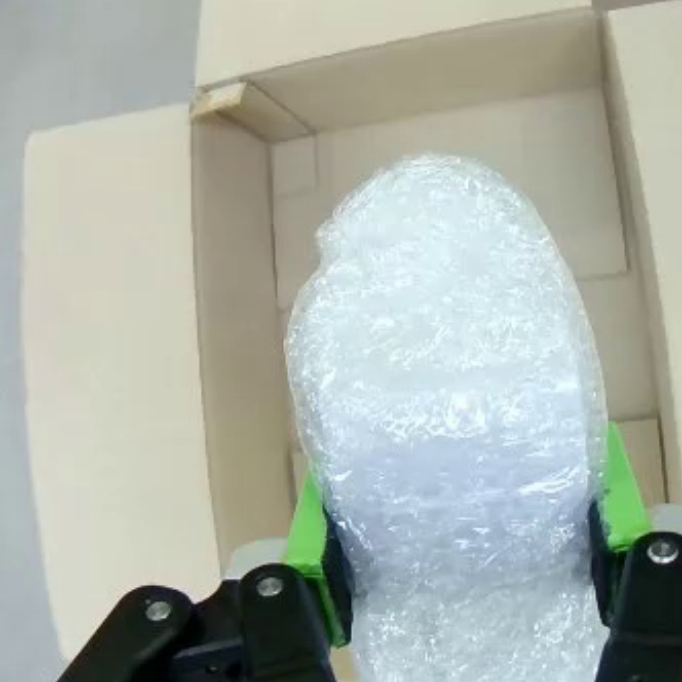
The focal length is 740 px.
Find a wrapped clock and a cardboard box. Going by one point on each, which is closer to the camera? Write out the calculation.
Wrapped clock: pixel (452, 379), depth ~ 12.1 cm
Cardboard box: pixel (233, 280), depth ~ 46.2 cm
Depths: 12.1 < 46.2
Closer to the camera: wrapped clock
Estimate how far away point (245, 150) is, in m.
0.497
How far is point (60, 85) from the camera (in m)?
1.725
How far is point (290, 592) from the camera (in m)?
0.103
